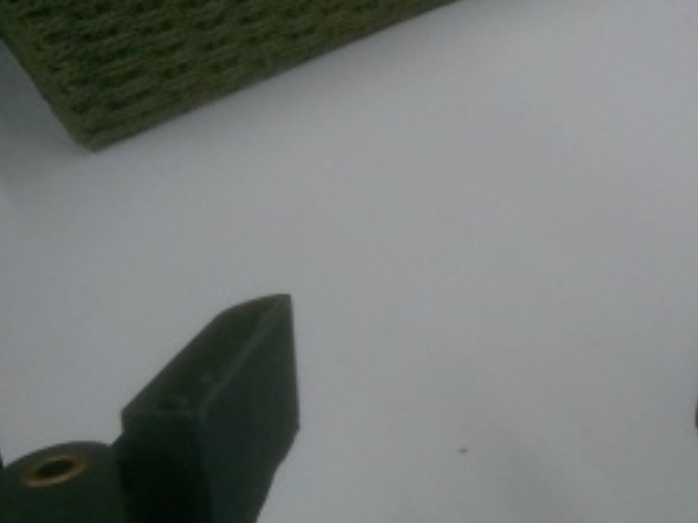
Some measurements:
is the camera less than 530 mm away from the point at (569, 286)
Yes
Please compute the straight-line distance between the point at (648, 292) and the point at (340, 162). Answer in mm. Just the number.
166
The point at (213, 38) is further than the point at (648, 292) by how much in mm? Just the number.
129
how far away is the point at (213, 38) from the point at (473, 261)
Answer in mm. Just the number.
205
the depth at the point at (66, 120) in mm? Just the number.
353
Let me know the depth of the point at (682, 4). Answer in mm. Just the number.
396
Need depth of the point at (473, 261) from the camera. Answer in mm. Just the number.
263
